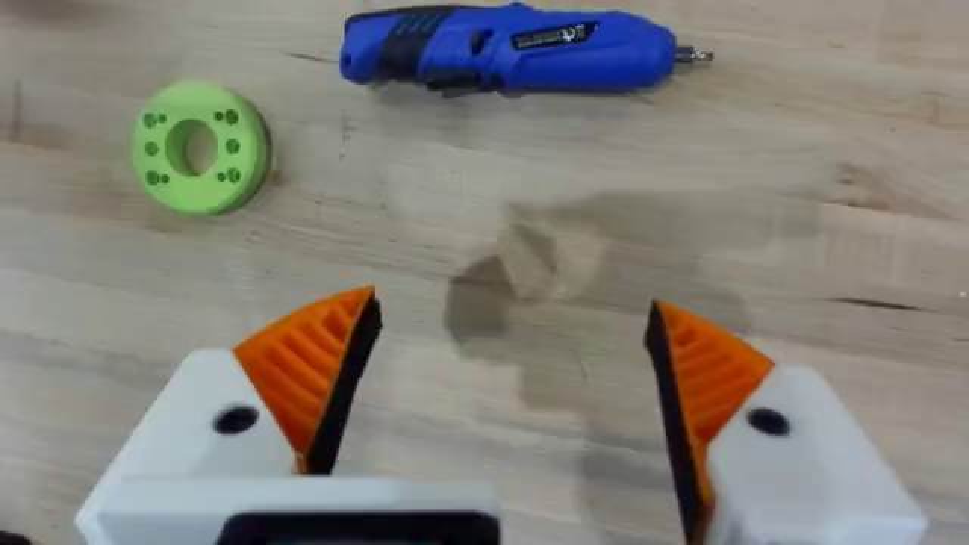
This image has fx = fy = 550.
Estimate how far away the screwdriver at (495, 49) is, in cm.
34.2
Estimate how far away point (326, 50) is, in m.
0.38
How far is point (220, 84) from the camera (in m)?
0.39
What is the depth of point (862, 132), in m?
0.35
